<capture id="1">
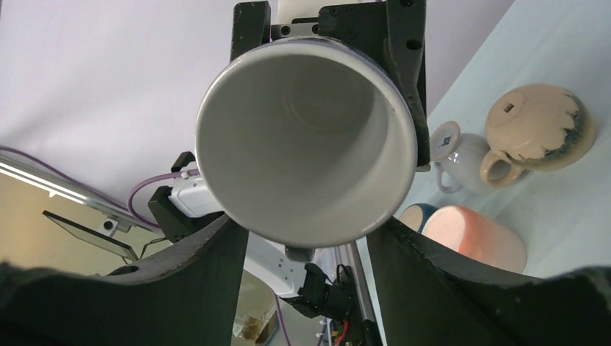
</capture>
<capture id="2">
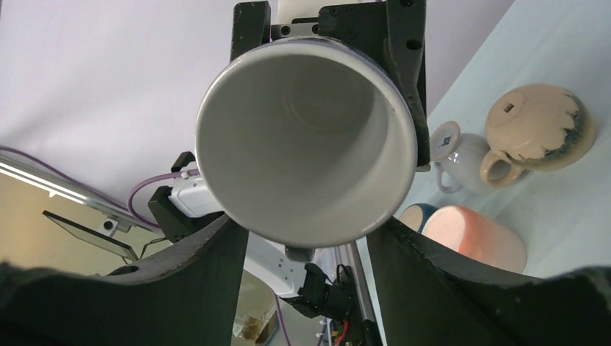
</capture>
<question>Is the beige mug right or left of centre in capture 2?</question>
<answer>right</answer>
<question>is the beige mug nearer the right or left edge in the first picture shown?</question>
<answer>right</answer>
